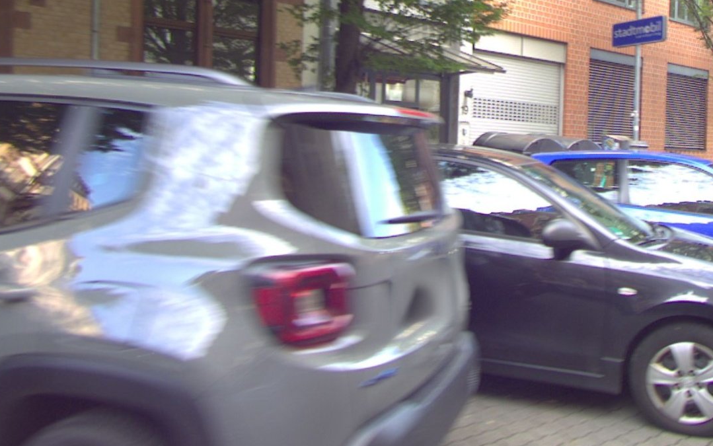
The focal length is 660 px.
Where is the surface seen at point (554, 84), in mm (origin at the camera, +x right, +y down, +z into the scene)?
(5041, -3359, 15937)

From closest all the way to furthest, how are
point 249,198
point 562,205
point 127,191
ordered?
point 249,198 < point 127,191 < point 562,205

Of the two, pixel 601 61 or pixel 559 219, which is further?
pixel 601 61

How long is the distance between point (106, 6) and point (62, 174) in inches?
370

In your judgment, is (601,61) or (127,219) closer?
(127,219)

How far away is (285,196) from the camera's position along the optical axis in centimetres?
200

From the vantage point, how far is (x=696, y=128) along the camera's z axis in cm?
1915

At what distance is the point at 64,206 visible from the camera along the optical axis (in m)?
2.10

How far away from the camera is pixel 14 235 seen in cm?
215

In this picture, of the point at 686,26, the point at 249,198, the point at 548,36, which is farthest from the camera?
the point at 686,26

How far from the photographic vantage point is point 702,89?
19.1 metres

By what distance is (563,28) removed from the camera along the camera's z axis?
15605 mm

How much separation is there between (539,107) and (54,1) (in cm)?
1050

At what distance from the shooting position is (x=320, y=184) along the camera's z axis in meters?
1.94

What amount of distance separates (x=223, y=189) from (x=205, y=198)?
0.06m

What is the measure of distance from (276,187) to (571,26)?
1565 centimetres

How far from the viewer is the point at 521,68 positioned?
15.2m

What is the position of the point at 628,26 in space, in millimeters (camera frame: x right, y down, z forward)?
(3402, -2366, 7666)

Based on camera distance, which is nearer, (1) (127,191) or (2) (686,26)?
(1) (127,191)

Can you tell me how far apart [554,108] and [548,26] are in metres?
2.07

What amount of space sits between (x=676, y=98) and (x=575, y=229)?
57.6 ft

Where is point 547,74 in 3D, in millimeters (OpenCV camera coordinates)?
(4784, -3565, 15744)

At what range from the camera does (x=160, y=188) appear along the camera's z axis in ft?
6.53
